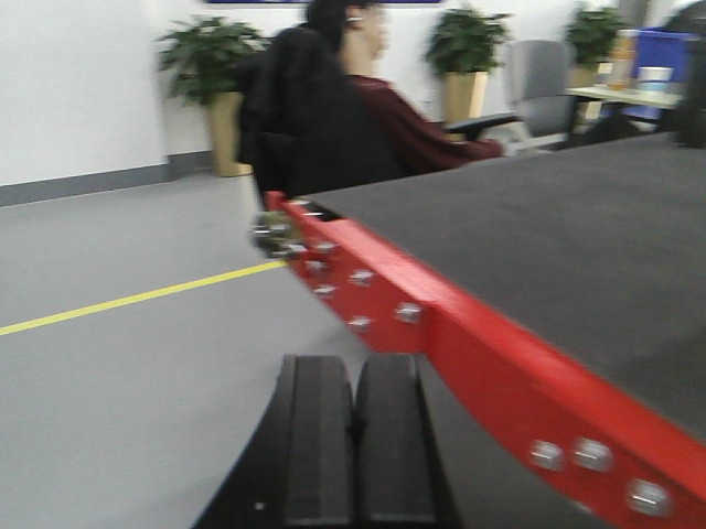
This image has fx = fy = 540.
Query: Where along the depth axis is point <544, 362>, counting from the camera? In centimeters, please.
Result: 39.7 cm.
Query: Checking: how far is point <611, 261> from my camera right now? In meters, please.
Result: 0.577 m.
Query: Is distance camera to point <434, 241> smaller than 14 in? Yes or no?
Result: No.
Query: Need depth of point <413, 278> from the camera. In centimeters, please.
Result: 53.6 cm.
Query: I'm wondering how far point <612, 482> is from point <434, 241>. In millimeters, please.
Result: 344 mm.
